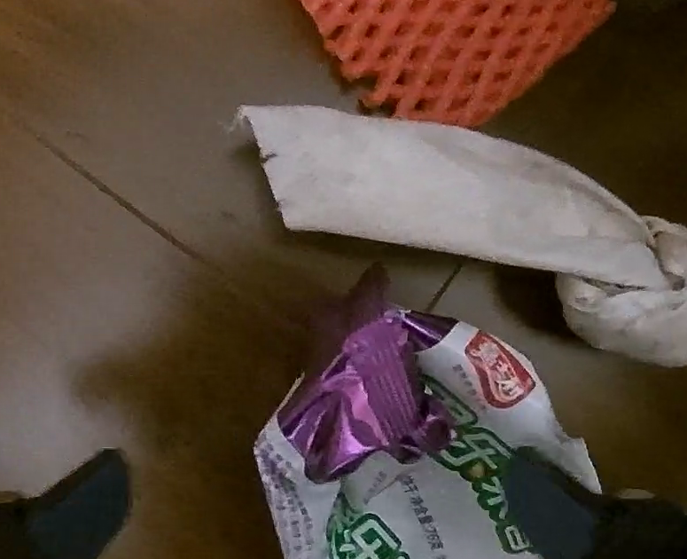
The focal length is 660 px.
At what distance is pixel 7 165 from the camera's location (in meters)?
0.16

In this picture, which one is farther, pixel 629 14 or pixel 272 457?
pixel 629 14

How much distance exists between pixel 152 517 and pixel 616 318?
0.13 metres

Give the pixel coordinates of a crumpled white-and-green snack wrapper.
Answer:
(415, 489)

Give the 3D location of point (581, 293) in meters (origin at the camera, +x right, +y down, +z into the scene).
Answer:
(0.060, 0.003, 0.160)

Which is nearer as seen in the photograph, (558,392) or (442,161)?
(442,161)

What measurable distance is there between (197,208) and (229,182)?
0.035 ft

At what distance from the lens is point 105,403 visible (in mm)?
166

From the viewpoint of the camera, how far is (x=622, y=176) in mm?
189

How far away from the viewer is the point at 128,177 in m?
0.17

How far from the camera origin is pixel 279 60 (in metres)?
0.17

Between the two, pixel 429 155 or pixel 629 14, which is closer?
pixel 429 155

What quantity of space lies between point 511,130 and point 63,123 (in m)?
0.12

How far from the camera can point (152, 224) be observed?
167mm

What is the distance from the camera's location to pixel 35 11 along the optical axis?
15.9 centimetres

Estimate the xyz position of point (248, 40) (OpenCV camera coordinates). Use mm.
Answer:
(-25, -64, 169)

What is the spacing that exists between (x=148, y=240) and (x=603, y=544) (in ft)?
0.43

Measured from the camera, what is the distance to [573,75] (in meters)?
0.18
